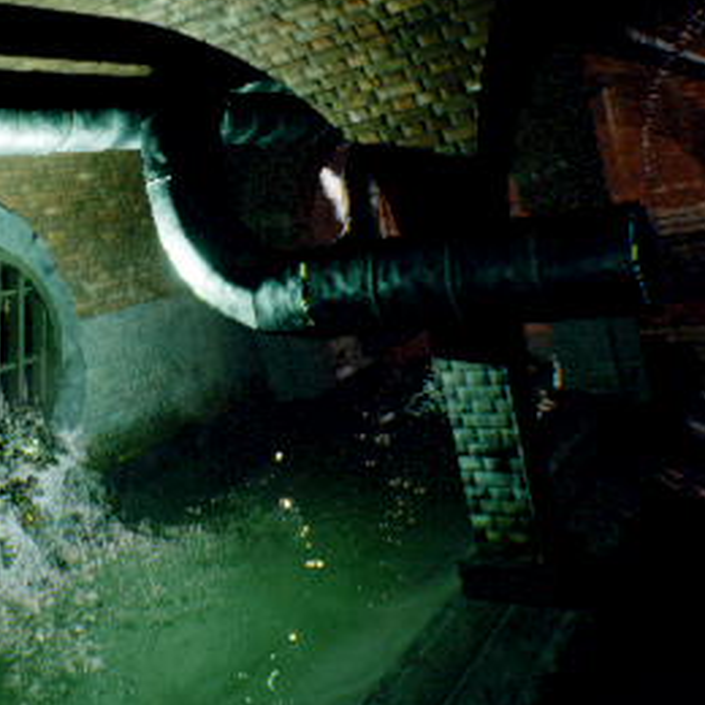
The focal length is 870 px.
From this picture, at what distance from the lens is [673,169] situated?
23.9 meters

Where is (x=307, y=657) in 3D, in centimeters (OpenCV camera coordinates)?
(-38, 200, 648)

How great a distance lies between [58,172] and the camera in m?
8.49

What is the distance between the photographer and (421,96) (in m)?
5.42

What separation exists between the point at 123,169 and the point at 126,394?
259 centimetres

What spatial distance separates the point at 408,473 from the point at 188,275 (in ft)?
16.5

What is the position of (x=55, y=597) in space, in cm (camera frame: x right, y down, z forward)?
(-263, 212, 779)

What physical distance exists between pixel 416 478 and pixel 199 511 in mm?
2447

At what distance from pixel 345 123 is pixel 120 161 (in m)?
4.44

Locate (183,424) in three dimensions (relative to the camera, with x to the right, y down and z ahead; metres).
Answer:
(-2.12, 0.86, 10.87)

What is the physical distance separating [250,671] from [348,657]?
677 mm

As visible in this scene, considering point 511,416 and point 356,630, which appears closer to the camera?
point 511,416

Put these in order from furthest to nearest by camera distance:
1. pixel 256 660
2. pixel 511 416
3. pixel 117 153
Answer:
pixel 117 153
pixel 256 660
pixel 511 416

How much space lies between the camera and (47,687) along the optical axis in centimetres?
670

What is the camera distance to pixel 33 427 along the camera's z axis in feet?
27.7

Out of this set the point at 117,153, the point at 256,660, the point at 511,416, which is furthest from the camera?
the point at 117,153

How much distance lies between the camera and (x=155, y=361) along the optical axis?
10460mm

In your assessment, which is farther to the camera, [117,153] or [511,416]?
[117,153]

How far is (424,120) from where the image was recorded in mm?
5513

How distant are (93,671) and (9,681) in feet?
2.04

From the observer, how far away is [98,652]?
7.16m

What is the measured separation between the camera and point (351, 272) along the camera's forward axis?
5.72 meters

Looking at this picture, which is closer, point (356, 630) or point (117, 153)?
point (356, 630)
